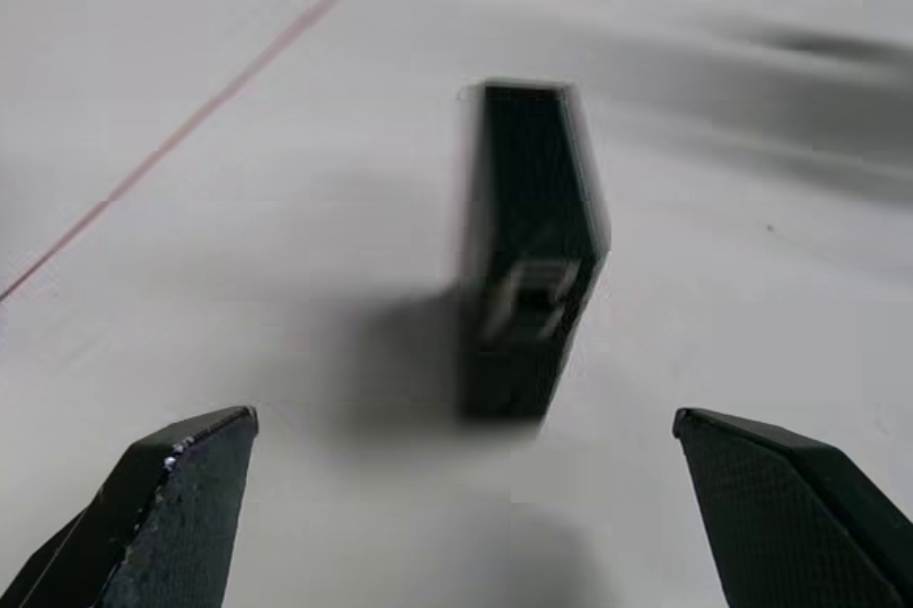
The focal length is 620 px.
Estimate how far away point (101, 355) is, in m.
0.143
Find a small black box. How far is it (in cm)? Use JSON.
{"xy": [538, 227], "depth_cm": 9.8}
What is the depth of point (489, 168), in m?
0.106
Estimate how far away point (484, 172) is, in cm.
10.8
